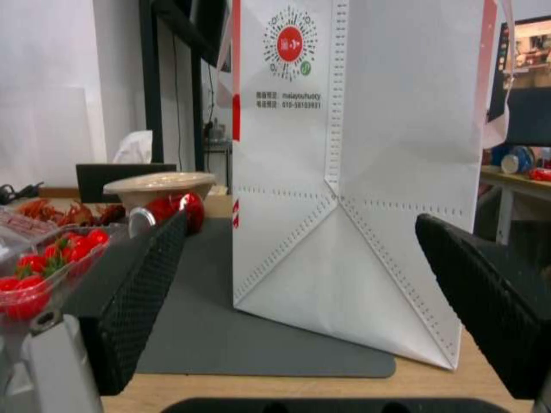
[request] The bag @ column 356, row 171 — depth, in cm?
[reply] 22.4 cm
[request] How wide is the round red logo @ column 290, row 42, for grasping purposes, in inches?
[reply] 0.9 in
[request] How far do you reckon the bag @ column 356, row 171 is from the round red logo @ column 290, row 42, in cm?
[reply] 9.7 cm
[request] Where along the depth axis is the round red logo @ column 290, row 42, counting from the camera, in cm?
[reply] 23.2 cm
